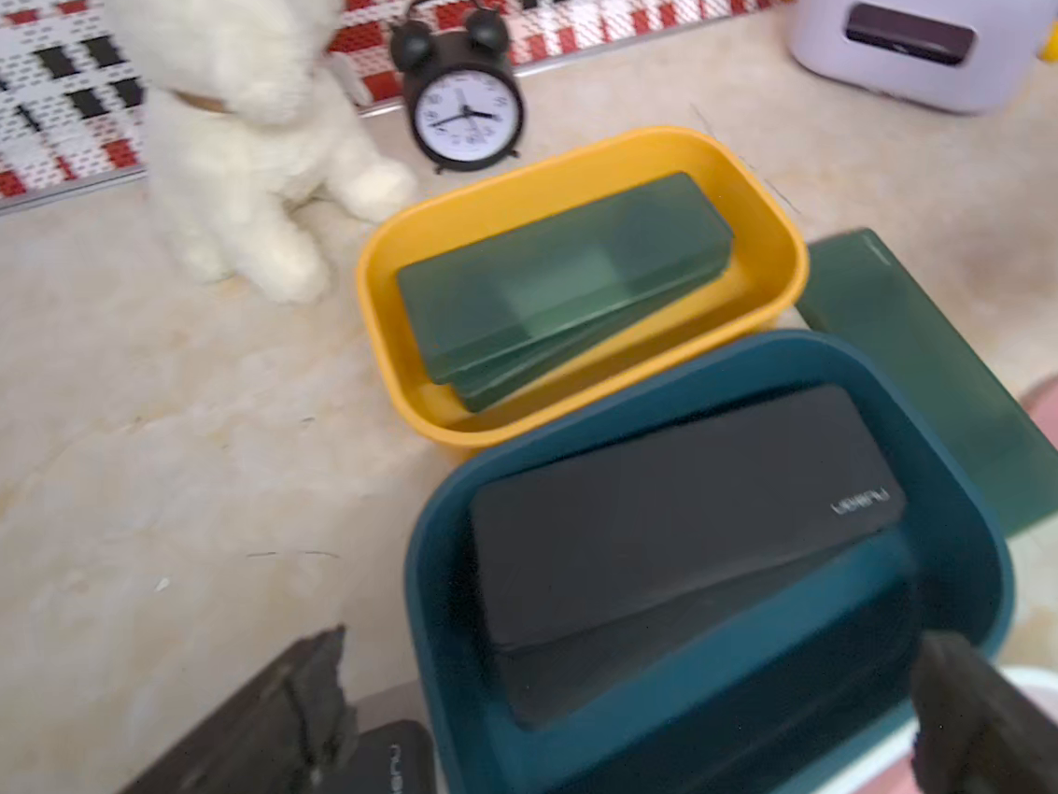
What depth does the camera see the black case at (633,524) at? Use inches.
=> 11.0 inches
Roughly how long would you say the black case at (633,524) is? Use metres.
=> 0.192 metres
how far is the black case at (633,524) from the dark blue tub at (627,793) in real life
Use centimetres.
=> 10.4 centimetres
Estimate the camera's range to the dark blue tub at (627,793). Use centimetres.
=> 26.7 centimetres
